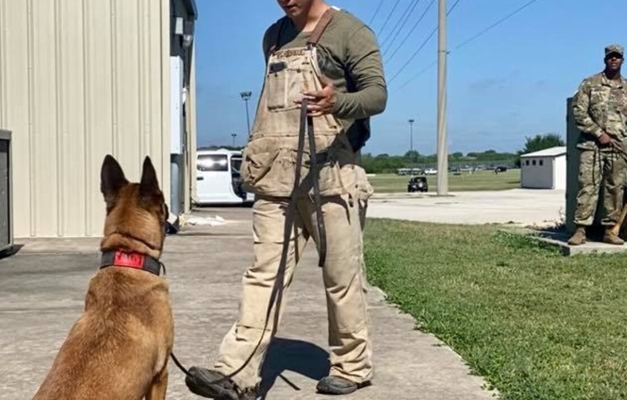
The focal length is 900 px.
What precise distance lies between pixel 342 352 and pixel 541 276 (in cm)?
445

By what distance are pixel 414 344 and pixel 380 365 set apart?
571mm

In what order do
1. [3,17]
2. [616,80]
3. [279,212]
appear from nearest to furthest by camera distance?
[279,212] → [616,80] → [3,17]

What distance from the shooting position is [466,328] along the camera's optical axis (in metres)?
5.78

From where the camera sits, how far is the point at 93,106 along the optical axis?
498 inches

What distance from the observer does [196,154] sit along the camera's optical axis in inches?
976

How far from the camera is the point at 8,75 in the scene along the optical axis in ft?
40.9

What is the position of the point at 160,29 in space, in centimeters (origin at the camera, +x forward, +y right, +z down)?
(1282, -218, -244)

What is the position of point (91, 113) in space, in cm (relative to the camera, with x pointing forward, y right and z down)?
(1265, -312, -122)

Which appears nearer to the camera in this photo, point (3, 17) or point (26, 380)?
point (26, 380)

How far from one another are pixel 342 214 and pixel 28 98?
9339mm

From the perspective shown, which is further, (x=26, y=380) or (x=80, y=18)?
(x=80, y=18)

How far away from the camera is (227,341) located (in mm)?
4172

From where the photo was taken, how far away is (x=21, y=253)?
10.7 metres

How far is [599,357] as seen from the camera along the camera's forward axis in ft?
16.6

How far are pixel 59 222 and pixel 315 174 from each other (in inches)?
362

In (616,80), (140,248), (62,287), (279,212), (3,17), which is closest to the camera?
(140,248)

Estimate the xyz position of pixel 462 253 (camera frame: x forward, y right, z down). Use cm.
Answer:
(1037, 171, 62)

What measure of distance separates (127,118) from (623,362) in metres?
9.13

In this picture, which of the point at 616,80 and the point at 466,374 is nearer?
the point at 466,374

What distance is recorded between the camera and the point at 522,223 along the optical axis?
16837 mm

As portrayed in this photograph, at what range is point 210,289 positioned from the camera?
25.3 feet

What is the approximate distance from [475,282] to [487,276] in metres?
0.41
